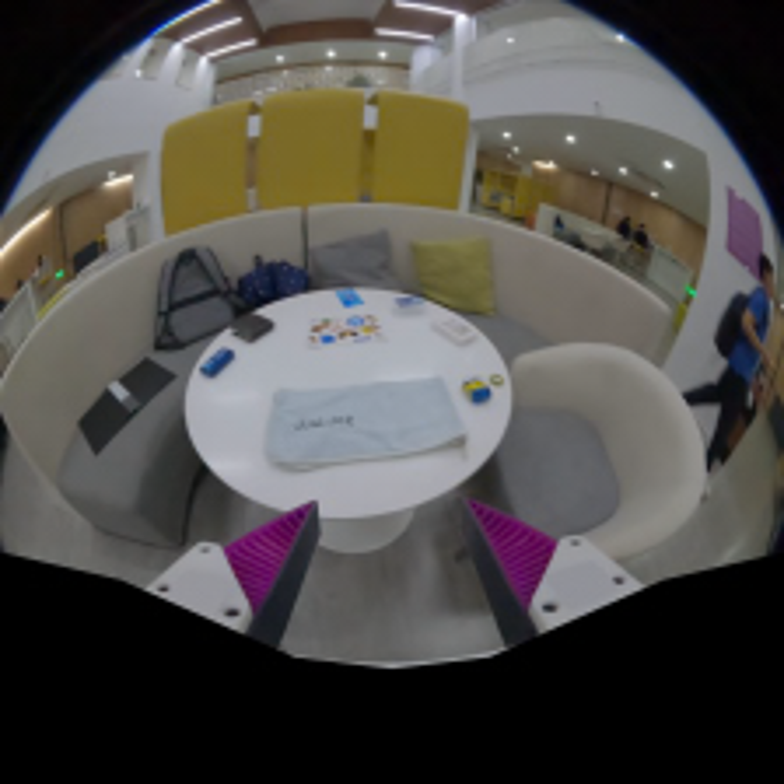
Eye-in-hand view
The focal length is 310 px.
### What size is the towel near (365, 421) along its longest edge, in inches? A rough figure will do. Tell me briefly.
Around 15 inches, longest side.

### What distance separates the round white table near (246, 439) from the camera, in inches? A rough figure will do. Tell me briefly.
Maybe 21 inches.

